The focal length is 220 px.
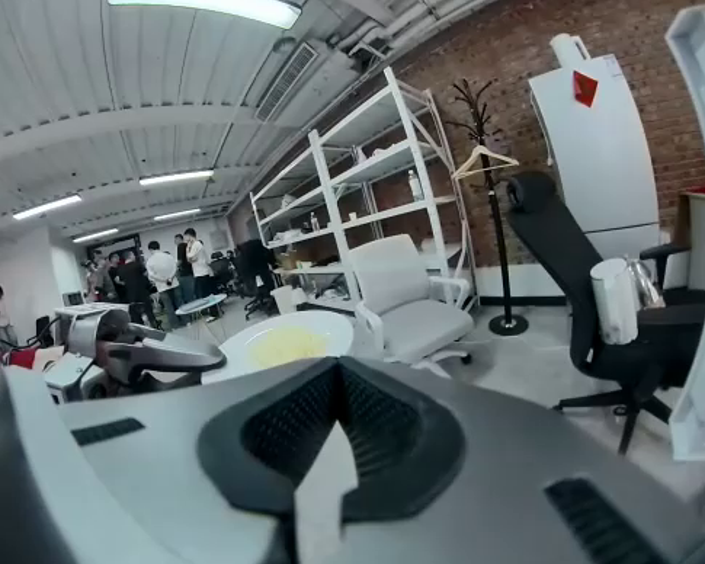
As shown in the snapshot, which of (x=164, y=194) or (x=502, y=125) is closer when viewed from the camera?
(x=502, y=125)

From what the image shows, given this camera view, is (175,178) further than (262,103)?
Yes

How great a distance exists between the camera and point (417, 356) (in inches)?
37.07

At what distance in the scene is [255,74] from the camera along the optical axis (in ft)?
4.790

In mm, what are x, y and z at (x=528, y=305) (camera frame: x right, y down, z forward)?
(1369, 227, 1495)

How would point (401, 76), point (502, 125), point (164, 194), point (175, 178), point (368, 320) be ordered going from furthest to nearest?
point (164, 194) → point (175, 178) → point (401, 76) → point (502, 125) → point (368, 320)

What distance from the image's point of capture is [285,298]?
264.8 cm

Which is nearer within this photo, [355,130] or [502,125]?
[502,125]

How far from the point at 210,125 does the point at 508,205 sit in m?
3.426

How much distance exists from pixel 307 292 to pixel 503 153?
2.608m

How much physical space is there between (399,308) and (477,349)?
0.570m

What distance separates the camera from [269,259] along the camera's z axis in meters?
3.069

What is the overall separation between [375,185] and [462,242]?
1.079 m

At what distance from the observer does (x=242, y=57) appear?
118.7 cm

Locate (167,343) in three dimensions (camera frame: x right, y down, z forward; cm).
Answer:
(-17.0, 6.4, 16.6)

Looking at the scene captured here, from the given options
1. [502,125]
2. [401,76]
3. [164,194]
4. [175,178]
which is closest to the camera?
[502,125]

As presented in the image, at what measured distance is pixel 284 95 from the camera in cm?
164.8

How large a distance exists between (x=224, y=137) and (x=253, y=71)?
4.143 ft

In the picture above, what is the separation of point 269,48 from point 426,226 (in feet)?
7.202

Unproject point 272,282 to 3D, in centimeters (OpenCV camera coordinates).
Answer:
(-115.1, 2.8, 305.2)

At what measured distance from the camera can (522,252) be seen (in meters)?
1.440

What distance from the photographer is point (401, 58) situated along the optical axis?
53.62 inches

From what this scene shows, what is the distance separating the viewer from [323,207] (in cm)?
284.7
